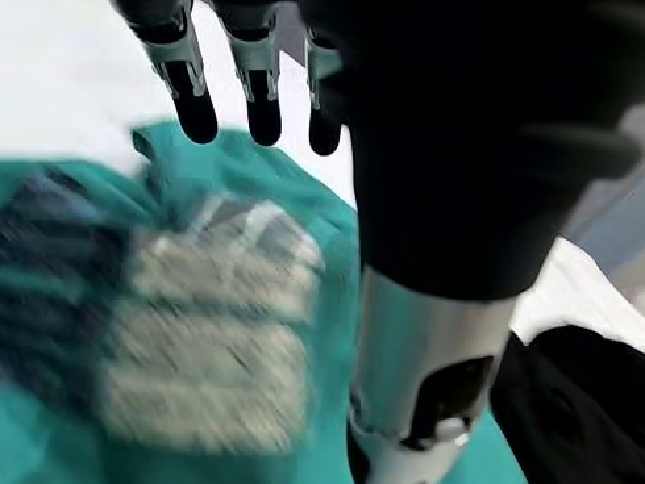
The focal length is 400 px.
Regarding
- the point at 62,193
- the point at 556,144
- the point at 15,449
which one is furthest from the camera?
the point at 62,193

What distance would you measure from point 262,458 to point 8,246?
14.4cm

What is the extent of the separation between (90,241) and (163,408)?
0.082 metres

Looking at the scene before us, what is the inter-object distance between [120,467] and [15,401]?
0.047 meters

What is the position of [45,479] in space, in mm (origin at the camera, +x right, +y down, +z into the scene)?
(-96, 82, 132)

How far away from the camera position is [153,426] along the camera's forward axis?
0.484 ft

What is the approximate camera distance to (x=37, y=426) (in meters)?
0.142

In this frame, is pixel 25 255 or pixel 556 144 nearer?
pixel 556 144

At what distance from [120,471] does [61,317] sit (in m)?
0.065

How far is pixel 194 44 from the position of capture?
147mm

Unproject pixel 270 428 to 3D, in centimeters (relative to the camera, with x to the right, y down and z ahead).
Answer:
(-2.0, 7.3, 15.3)

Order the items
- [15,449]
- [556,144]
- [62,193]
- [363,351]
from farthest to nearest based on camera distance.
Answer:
1. [62,193]
2. [15,449]
3. [363,351]
4. [556,144]

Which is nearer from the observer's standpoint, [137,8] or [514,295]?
[514,295]

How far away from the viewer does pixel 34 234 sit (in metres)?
0.175

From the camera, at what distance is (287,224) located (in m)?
0.199

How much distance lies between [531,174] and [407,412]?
0.163ft

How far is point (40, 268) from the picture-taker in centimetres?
16.7

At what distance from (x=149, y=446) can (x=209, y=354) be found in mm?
40

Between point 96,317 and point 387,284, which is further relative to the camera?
point 96,317

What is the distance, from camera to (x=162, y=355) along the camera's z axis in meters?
0.157

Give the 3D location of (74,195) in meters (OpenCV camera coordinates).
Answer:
(-0.121, -0.023, 0.190)

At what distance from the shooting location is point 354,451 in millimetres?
92

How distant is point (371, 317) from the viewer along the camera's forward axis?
0.254 ft
